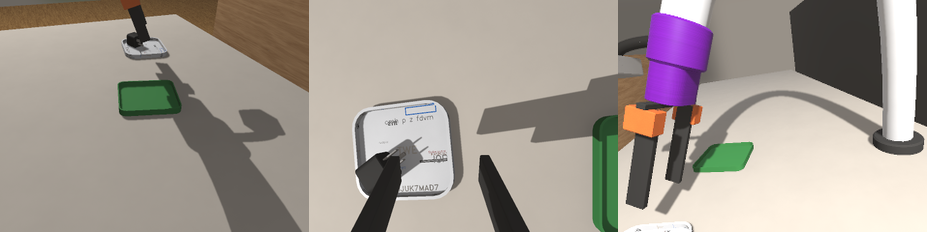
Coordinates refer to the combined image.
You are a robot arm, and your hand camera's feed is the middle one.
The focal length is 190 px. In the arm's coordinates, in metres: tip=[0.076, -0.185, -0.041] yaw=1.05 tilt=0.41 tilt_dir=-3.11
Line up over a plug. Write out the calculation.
Plug: at (375, 169)
Spot straight below the gripper: (451, 158)
Gap right in the picture ≈ -0.076 m
Gap up in the picture ≈ -0.009 m
Picture right, in the arm's axes = (cos(yaw), sin(yaw)) = (cos(1.05), sin(1.05)) = (0.498, 0.867)
Picture up, in the arm's axes = (-sin(yaw), cos(yaw)) = (-0.867, 0.498)
Move = gap right × picture right + gap up × picture up = -0.076 × (0.498, 0.867) + (-0.009) × (-0.867, 0.498) = (-0.030, -0.070) m
Goal = tip + move = (0.076, -0.185) + (-0.030, -0.070) = (0.046, -0.255) m
Length of the move = √((-0.030)² + (-0.070)²) = 0.076 m
Lined up to begin with (within 0.02 m)? 0.076 ≥ 0.02, so no
